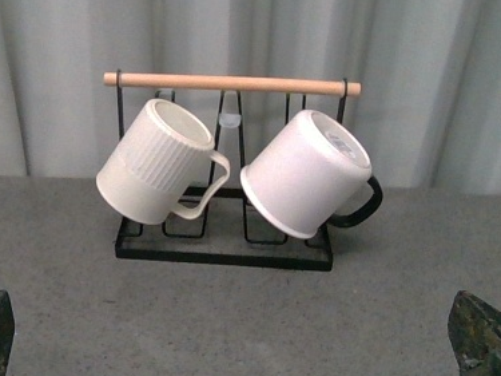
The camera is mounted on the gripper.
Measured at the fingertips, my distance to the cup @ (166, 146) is 37.4 cm.
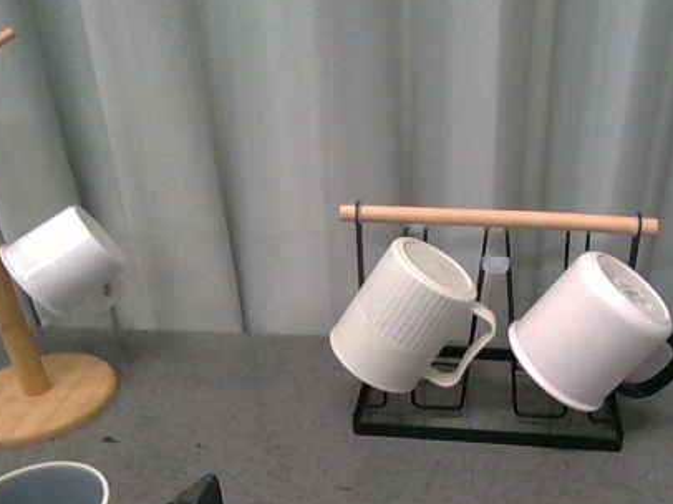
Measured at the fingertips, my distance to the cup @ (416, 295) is 37.4 cm.
